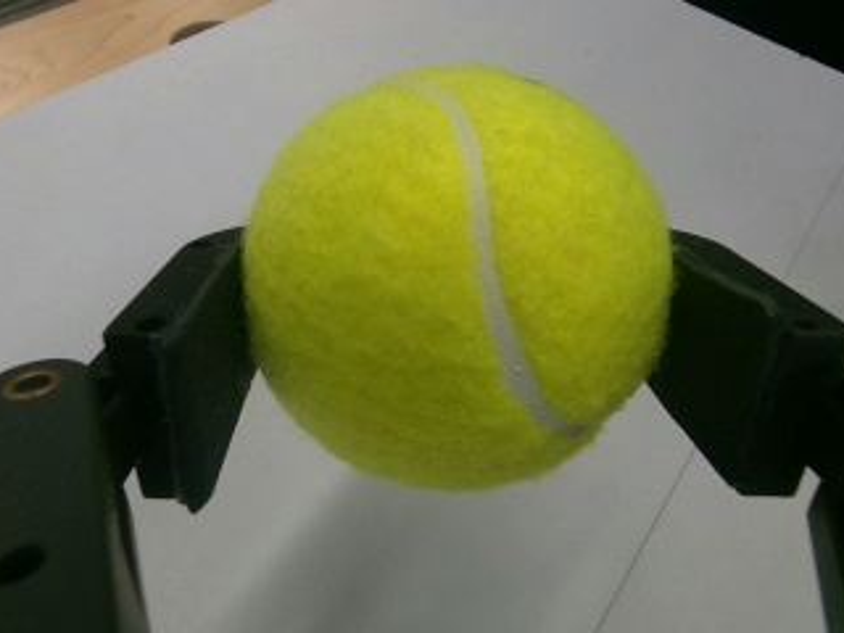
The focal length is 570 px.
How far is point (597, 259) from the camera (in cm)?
6.1
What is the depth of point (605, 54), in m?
0.337
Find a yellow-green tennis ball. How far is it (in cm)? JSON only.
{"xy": [457, 262], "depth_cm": 5.8}
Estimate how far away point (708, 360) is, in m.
0.083
